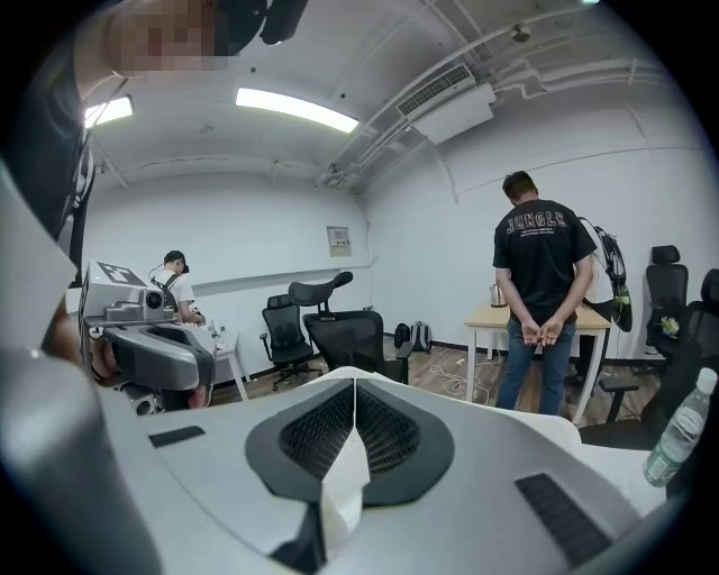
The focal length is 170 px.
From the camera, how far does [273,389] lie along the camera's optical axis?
73.64 inches

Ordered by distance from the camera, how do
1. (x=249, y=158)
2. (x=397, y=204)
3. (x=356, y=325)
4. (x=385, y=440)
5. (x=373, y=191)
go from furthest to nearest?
(x=373, y=191), (x=397, y=204), (x=249, y=158), (x=356, y=325), (x=385, y=440)

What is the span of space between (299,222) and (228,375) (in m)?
2.56

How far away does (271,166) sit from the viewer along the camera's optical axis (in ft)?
6.77

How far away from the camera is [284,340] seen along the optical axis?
220.2 cm

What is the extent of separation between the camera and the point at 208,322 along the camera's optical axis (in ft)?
6.11

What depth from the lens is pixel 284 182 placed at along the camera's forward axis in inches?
94.31

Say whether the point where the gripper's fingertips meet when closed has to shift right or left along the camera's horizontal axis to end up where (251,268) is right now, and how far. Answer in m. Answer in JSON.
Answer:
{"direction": "left", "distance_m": 1.463}

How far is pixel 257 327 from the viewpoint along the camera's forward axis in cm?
225.5

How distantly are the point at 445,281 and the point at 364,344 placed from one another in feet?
6.25

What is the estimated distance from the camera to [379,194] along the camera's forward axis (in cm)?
292.3

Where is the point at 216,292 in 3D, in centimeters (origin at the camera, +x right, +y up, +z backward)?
(-190.0, 4.5, -193.8)

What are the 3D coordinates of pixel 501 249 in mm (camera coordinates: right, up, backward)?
(784, 248, -738)

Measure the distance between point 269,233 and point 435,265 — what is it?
251.6cm

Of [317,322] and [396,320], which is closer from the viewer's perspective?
[317,322]

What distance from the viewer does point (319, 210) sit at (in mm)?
2758

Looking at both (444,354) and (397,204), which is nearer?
(444,354)

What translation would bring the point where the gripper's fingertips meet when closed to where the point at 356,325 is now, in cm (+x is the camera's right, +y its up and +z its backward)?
(1.0, -9.7, -75.5)

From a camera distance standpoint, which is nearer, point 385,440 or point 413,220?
point 385,440

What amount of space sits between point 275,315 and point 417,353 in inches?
82.93

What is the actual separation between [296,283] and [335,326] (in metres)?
0.31

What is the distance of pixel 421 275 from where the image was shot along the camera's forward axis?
101.28 inches

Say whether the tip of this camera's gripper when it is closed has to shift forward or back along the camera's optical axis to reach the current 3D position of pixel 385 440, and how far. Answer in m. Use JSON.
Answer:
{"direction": "back", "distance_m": 0.031}

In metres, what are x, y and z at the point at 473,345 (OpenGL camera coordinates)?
(0.895, -0.378, -1.123)

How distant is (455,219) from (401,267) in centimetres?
115.6

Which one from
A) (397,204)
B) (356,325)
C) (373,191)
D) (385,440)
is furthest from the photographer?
(373,191)

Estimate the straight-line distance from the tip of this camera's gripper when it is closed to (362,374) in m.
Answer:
0.21
